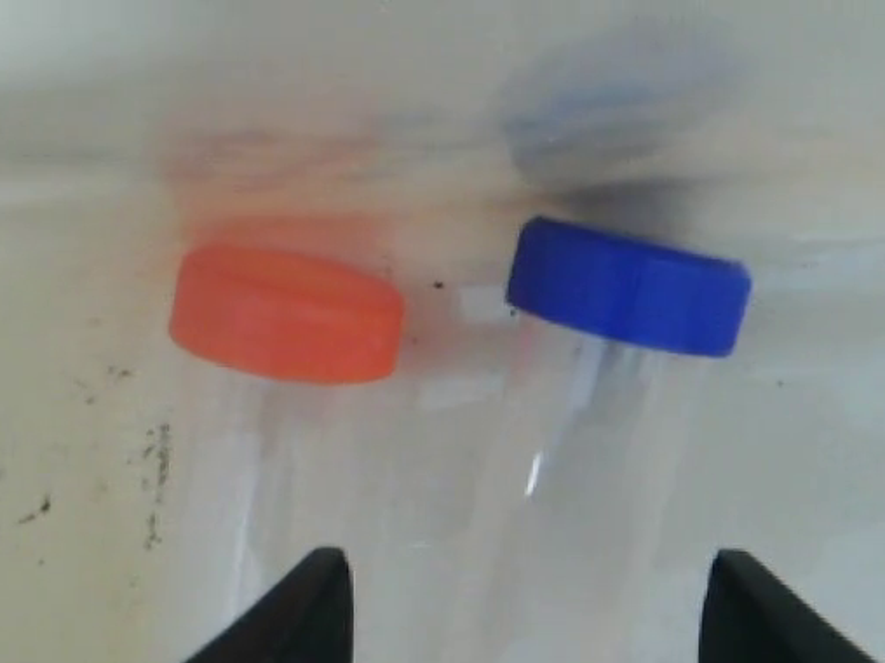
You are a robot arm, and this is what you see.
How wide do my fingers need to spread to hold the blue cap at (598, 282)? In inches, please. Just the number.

0.5

